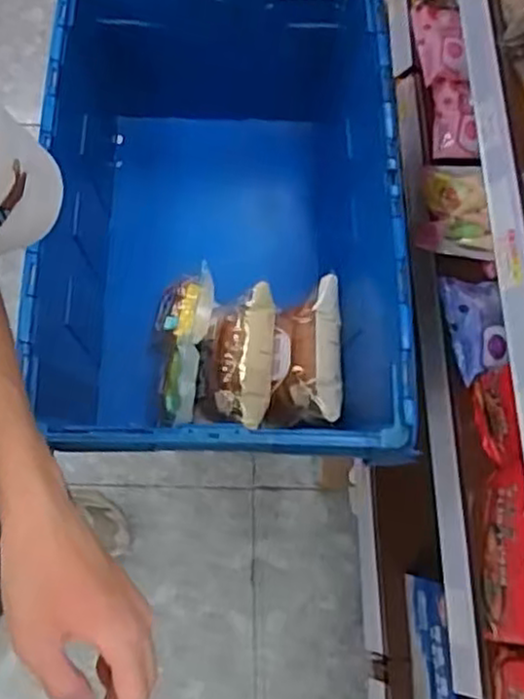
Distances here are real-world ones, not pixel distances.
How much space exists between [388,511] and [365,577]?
0.17m

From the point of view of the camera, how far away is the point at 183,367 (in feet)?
2.95

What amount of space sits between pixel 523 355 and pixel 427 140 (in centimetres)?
46.7

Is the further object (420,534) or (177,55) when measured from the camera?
(420,534)

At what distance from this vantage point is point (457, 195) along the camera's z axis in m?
1.02

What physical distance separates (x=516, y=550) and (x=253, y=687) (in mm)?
616

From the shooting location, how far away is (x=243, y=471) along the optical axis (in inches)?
54.42

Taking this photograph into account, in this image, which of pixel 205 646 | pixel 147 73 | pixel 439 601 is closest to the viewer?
pixel 147 73

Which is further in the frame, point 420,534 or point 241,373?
point 420,534

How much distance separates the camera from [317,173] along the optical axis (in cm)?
115.8

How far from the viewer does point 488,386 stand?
94.1cm

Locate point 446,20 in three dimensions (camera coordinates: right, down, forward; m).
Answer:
(0.294, -0.522, 1.081)

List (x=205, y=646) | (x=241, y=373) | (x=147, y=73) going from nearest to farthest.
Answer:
(x=241, y=373) → (x=147, y=73) → (x=205, y=646)

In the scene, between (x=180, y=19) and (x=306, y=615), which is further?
(x=306, y=615)

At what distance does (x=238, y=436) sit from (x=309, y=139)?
0.60 metres

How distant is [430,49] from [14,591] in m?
1.00

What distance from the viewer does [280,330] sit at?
0.93m

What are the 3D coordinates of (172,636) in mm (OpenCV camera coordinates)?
(-160, 495, 1300)

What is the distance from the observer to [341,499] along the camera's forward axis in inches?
54.13

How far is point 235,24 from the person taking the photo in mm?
905

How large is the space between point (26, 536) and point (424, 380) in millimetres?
742

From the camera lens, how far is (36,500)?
403 mm

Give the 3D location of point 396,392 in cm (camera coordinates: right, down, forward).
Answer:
(13.6, 4.1, 74.1)
